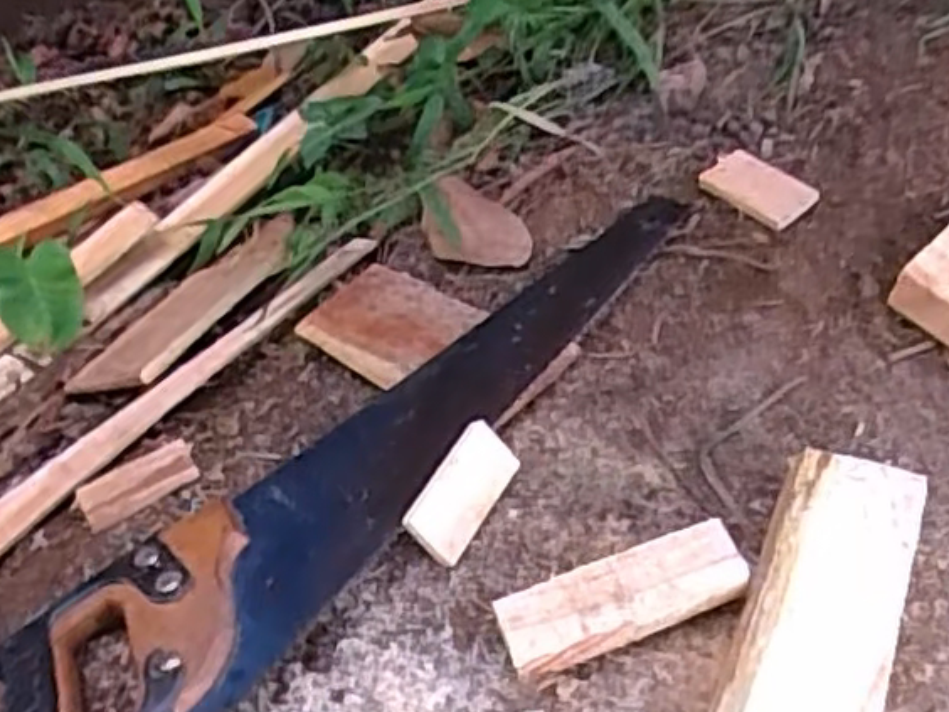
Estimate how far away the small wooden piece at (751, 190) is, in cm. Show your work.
Opposite edges: (713, 164), (803, 215)
Physical size ≈ 6.9 cm
Size in the image = √((803 - 713)² + (215 - 164)²) = 103 px
Focal length ≈ 1060 px
Depth = focal length · physical size / size in the image = 1060 · 6.9 / 103 = 71.0 cm
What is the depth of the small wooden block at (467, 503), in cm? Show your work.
Opposite edges: (500, 437), (423, 549)
Physical size ≈ 7.2 cm
Size in the image = √((500 - 423)² + (549 - 437)²) = 136 px
Depth = focal length · physical size / size in the image = 1060 · 7.2 / 136 = 56.1 cm
